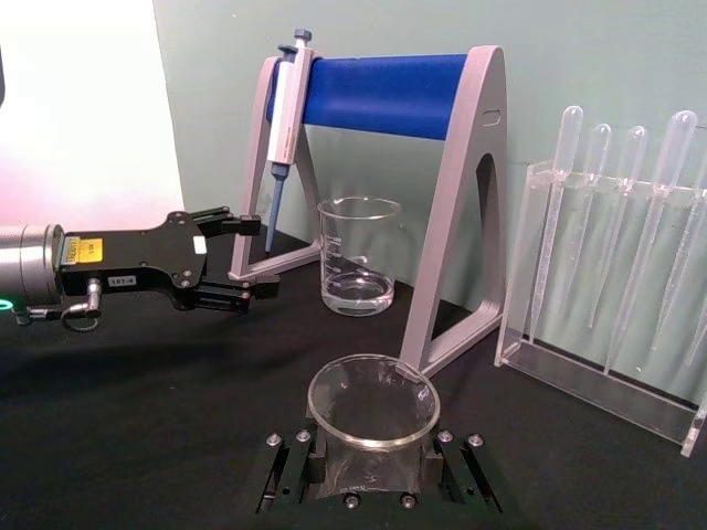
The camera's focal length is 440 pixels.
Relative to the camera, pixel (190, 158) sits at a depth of 96.7 cm.
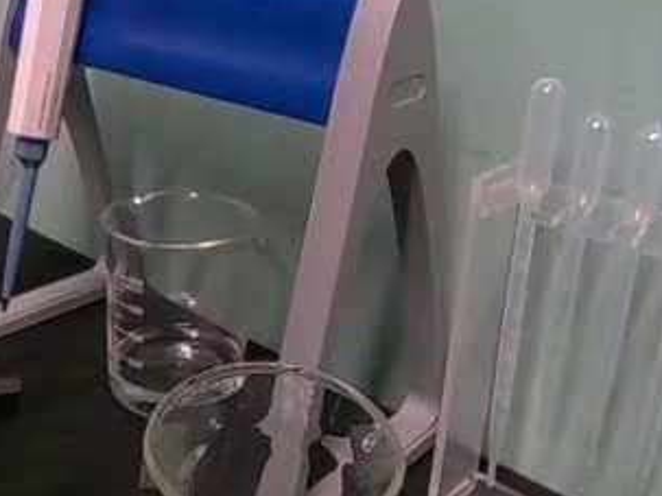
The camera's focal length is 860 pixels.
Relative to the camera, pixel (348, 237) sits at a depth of 38.4 cm.
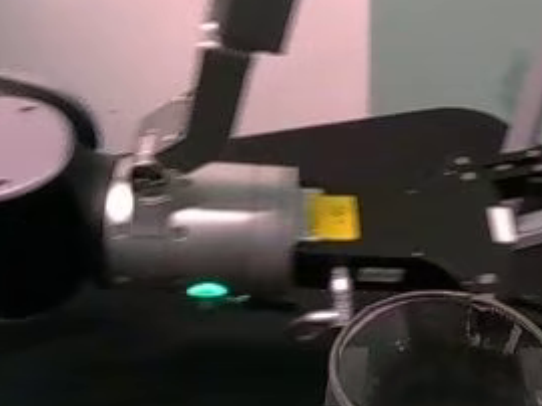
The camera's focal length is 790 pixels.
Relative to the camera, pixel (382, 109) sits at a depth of 111.3 cm.
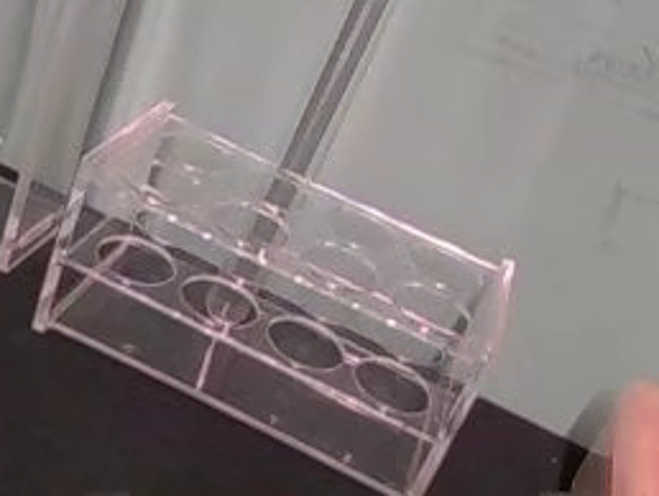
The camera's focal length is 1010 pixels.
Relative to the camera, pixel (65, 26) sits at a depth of 42.6 cm.
